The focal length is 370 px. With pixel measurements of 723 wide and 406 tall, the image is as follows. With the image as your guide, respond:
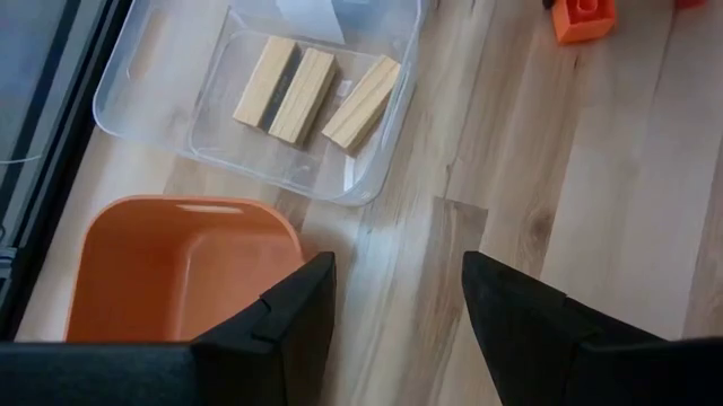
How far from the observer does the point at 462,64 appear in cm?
28.1

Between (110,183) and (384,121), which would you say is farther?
(110,183)

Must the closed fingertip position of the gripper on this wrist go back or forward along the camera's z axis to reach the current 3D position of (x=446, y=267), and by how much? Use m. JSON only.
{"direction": "forward", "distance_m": 0.152}

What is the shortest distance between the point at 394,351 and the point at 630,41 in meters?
0.280

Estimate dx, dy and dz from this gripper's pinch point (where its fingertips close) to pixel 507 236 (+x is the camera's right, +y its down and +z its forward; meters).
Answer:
(0.090, 0.002, 0.147)

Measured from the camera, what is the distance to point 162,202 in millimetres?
227

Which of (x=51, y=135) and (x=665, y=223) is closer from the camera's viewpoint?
(x=665, y=223)

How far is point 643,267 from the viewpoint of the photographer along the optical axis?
23.7 cm

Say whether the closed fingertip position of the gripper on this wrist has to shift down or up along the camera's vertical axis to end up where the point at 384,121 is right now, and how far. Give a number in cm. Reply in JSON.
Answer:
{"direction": "up", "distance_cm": 8.3}

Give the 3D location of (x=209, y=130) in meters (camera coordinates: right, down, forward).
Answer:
(-0.134, -0.066, 0.315)

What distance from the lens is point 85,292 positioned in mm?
227

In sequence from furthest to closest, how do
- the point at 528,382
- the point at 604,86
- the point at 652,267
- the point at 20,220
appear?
the point at 20,220, the point at 604,86, the point at 652,267, the point at 528,382

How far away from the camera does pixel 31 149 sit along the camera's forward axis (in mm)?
326

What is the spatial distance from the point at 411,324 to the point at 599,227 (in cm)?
14.4

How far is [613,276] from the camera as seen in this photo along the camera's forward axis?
240 millimetres

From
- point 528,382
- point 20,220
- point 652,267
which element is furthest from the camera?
point 20,220

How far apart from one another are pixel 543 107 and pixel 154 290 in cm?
32.1

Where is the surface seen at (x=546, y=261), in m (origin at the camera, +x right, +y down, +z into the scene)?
(0.124, 0.038, 0.249)

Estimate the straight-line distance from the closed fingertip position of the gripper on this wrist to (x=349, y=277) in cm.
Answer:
16.9

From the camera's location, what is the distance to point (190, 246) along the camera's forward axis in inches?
11.50

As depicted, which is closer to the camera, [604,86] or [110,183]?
[604,86]

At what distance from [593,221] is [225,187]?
279mm

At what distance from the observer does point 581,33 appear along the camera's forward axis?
0.257m

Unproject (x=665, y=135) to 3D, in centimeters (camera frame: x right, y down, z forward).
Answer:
(20.5, -4.8, 24.7)

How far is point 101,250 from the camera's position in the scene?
23.5 centimetres

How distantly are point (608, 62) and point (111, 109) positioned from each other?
42.0 cm

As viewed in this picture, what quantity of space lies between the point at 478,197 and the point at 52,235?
14.59 inches
